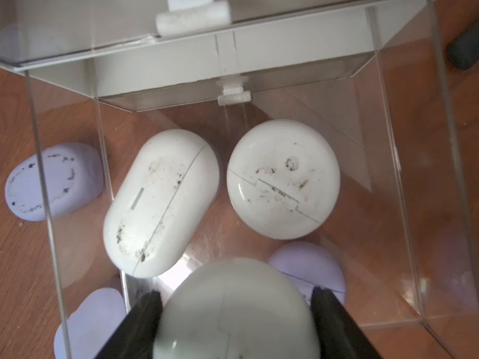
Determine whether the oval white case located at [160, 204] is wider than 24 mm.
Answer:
yes
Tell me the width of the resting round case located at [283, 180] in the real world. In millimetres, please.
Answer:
Just about 48 mm.
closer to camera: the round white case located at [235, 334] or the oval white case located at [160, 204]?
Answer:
Looks like the round white case.
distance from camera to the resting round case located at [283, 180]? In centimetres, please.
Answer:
Looks like 12.0 cm.
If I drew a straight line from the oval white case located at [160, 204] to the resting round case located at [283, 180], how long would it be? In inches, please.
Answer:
Straight line: 2.1 in.
